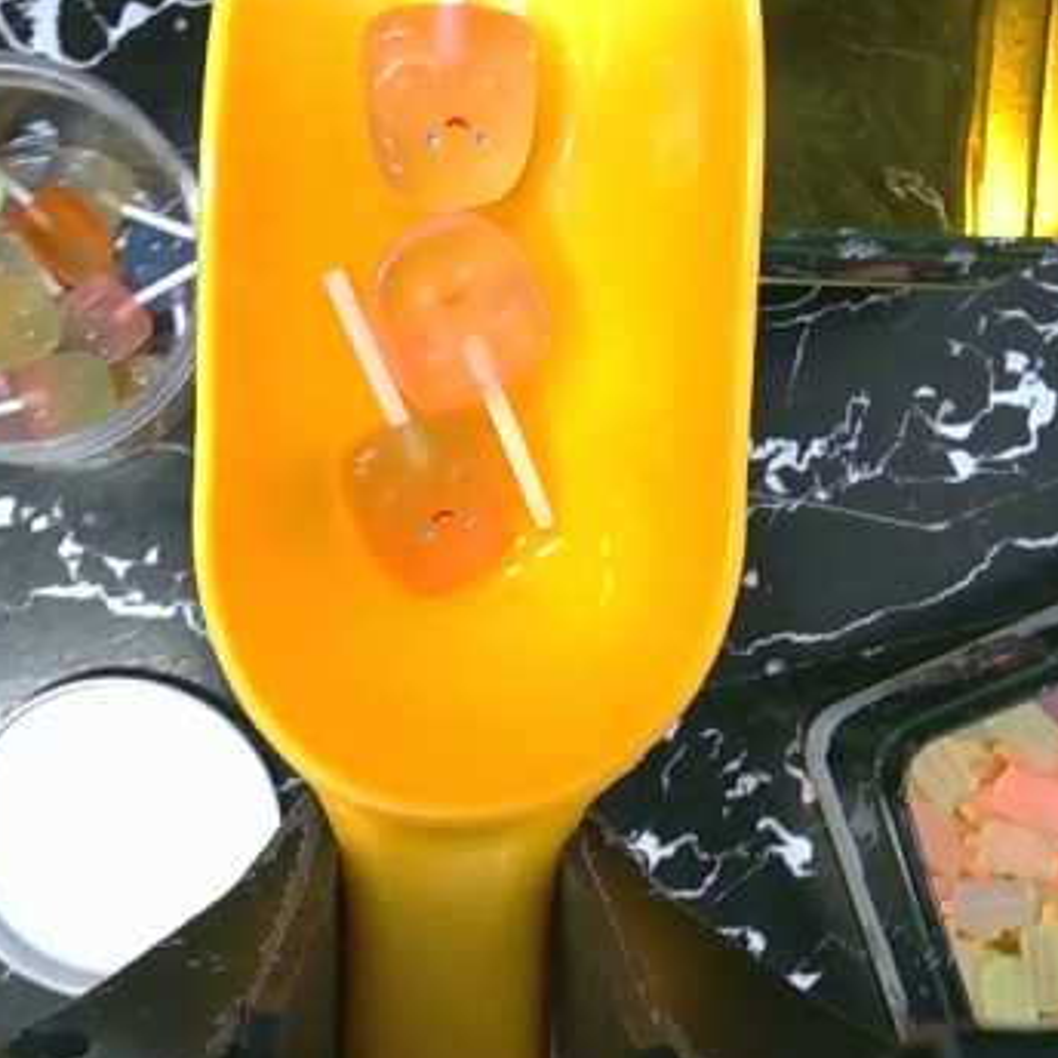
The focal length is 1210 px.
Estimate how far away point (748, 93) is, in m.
0.112
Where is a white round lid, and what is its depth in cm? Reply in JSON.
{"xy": [115, 807], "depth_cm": 32.2}
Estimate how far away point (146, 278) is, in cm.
29.7
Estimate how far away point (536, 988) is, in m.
0.125
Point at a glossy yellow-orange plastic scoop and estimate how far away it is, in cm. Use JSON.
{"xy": [456, 724], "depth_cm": 11.7}
